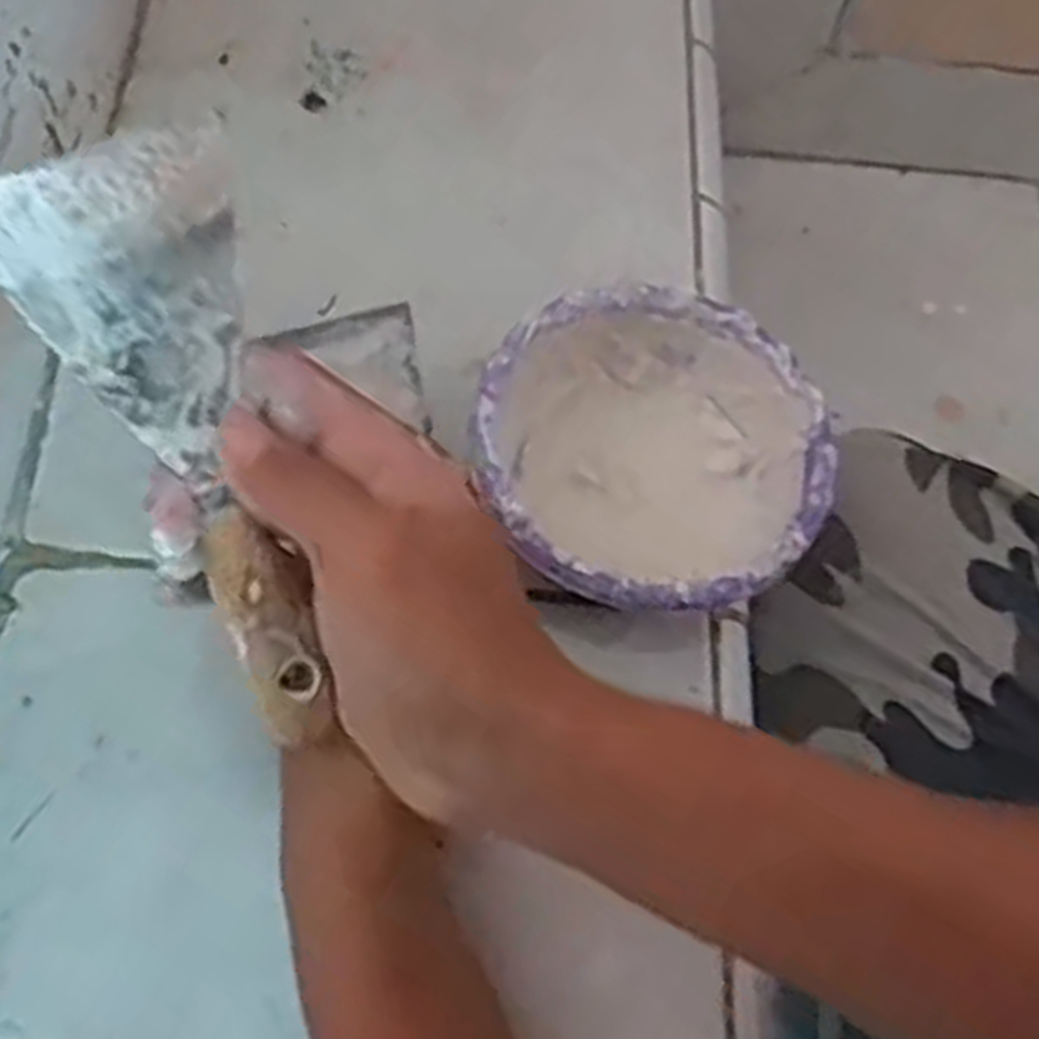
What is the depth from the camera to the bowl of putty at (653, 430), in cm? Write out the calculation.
Edges: (471, 449), (837, 449)
Actual size across the view ≈ 13.8 cm
Size in the image = 837 - 471 = 366 px
Focal length ≈ 1300 px
Distance from the camera = focal length * actual size / size in the image = 1300 * 13.8 / 366 = 49.0 cm
